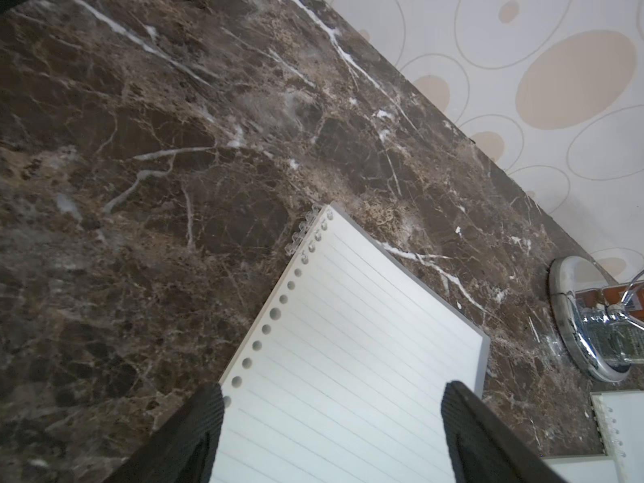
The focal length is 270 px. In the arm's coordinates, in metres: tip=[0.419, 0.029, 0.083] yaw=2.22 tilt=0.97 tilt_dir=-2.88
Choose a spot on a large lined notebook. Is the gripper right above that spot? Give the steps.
Large lined notebook: at (356, 345)
Spot straight below the gripper: (270, 385)
Gap right in the image ≈ 0.059 m
Gap up in the image ≈ 0.020 m
Image right, in the arm's axes = (cos(yaw), sin(yaw)) = (cos(2.22), sin(2.22)) = (-0.605, 0.797)
Image up, in the arm's axes = (-sin(yaw), cos(yaw)) = (-0.797, -0.605)
Move = gap right × image right + gap up × image up = 0.059 × (-0.605, 0.797) + 0.020 × (-0.797, -0.605) = (-0.052, 0.035) m
New position = tip + move = (0.419, 0.029) + (-0.052, 0.035) = (0.367, 0.064) m
Distance to move = √((-0.052)² + 0.035²) = 0.063 m
Lined up (within 0.02 m)? 0.063 ≥ 0.02, so no
